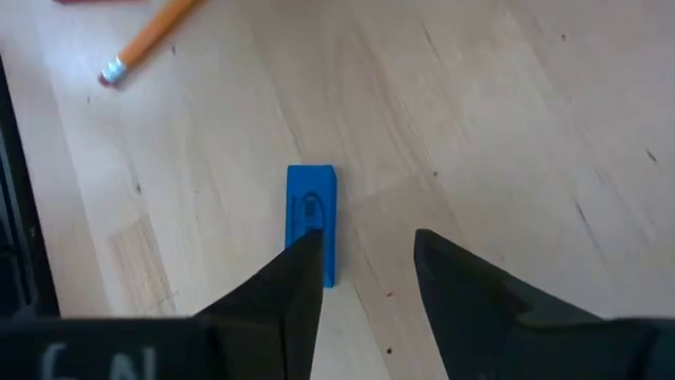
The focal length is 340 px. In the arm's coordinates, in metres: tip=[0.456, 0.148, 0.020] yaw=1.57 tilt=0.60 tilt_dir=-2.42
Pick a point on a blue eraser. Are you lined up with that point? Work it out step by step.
Blue eraser: pixel (310, 178)
Going straight down, the gripper lands at: (391, 240)
Gap right in the picture ≈ -0.031 m
Gap up in the picture ≈ 0.025 m
Picture right, in the arm's axes = (cos(yaw), sin(yaw)) = (cos(1.57), sin(1.57)) = (0.001, 1.000)
Picture up, in the arm's axes = (-sin(yaw), cos(yaw)) = (-1.000, 0.001)
Move = gap right · picture right + gap up · picture up = -0.031 · (0.001, 1.000) + 0.025 · (-1.000, 0.001) = (-0.025, -0.031) m
Goal = tip + move = (0.456, 0.148) + (-0.025, -0.031) = (0.431, 0.117) m
Distance to move = √((-0.025)² + (-0.031)²) = 0.040 m
Lined up (within 0.02 m)? 0.040 ≥ 0.02, so no
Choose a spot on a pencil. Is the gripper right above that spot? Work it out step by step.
Pencil: pixel (122, 63)
Going straight down, the gripper lands at: (391, 240)
Gap right in the picture ≈ -0.152 m
Gap up in the picture ≈ 0.095 m
Picture right, in the arm's axes = (cos(yaw), sin(yaw)) = (cos(1.57), sin(1.57)) = (0.001, 1.000)
Picture up, in the arm's axes = (-sin(yaw), cos(yaw)) = (-1.000, 0.001)
Move = gap right · picture right + gap up · picture up = -0.152 · (0.001, 1.000) + 0.095 · (-1.000, 0.001) = (-0.095, -0.152) m
Goal = tip + move = (0.456, 0.148) + (-0.095, -0.152) = (0.361, -0.004) m
Distance to move = √((-0.095)² + (-0.152)²) = 0.179 m
Lined up (within 0.02 m)? 0.179 ≥ 0.02, so no
